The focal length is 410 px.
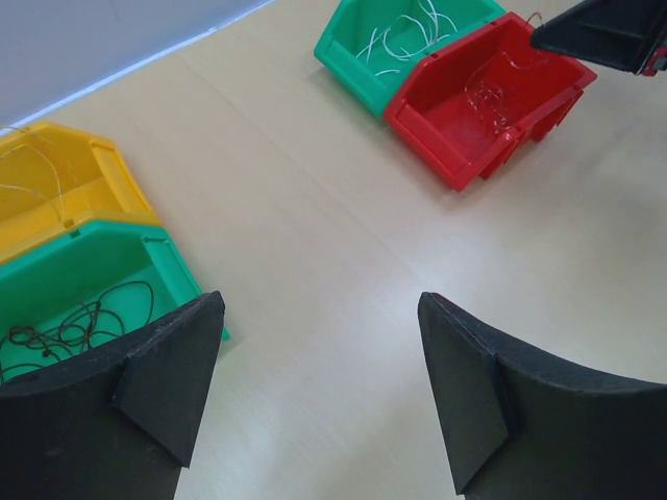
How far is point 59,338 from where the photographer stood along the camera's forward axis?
335 millimetres

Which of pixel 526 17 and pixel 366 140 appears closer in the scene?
pixel 366 140

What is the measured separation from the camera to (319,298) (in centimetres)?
37.0

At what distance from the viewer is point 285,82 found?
48.8 cm

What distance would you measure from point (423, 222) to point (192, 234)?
0.228 m

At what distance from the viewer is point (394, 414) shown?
0.329m

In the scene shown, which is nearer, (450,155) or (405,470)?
(405,470)

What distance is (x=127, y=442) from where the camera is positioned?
8.2cm

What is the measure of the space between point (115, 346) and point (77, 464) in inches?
1.22

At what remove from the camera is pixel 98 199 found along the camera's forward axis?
39.8 cm

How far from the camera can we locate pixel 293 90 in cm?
48.2

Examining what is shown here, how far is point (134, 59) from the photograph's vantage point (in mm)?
488

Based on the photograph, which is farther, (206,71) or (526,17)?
(526,17)

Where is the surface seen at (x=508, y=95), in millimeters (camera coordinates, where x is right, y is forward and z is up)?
(205, 484, 192)

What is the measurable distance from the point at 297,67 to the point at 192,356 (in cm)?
46.4

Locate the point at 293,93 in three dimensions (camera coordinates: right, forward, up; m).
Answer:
(-0.051, 0.480, 0.192)

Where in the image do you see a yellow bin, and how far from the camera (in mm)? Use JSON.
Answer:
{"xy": [94, 167], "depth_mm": 395}

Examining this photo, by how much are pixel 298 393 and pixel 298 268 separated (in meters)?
0.112
